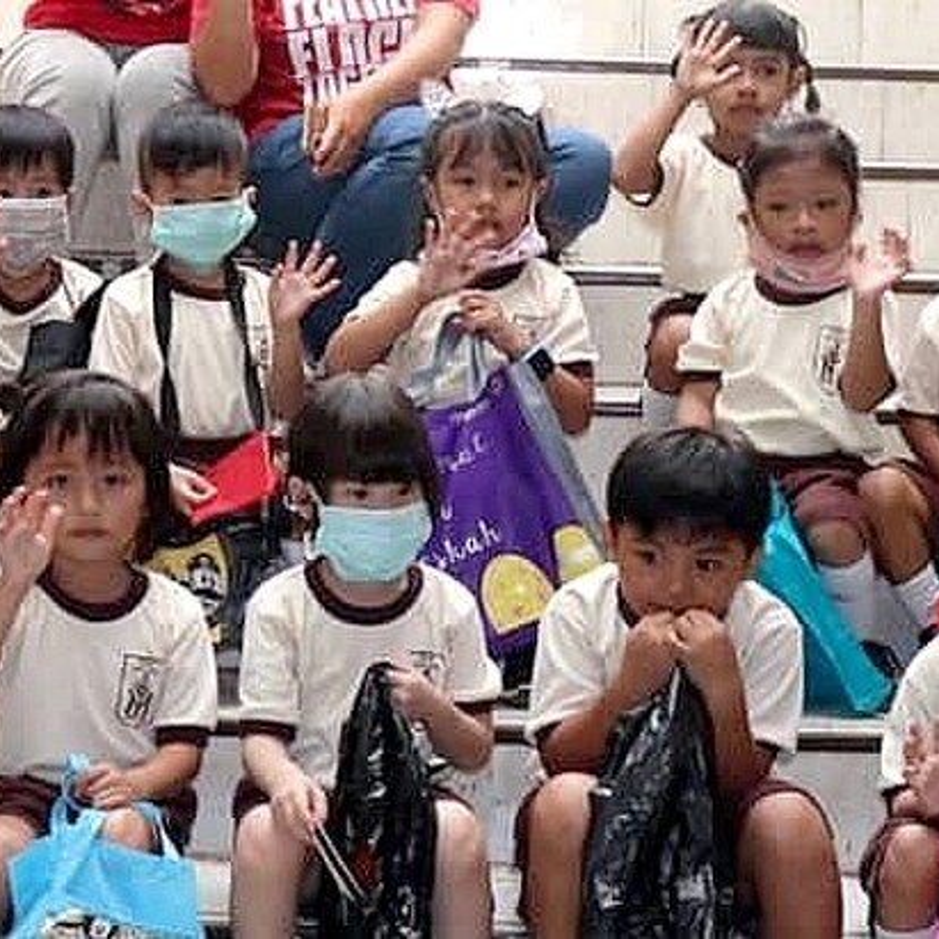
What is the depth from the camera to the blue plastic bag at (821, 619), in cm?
394.9
